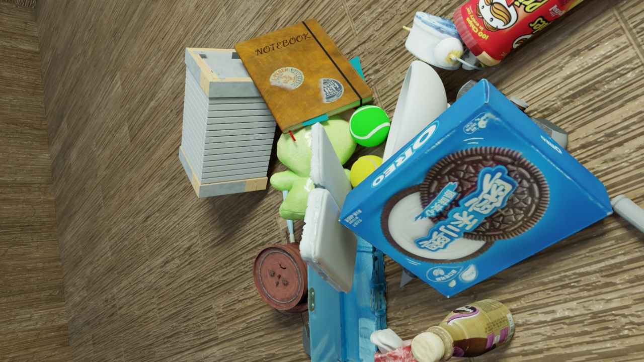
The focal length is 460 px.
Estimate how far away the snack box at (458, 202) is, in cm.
54.7
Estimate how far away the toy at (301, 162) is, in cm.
77.0
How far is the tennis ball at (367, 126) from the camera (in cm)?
73.1
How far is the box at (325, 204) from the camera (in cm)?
63.5
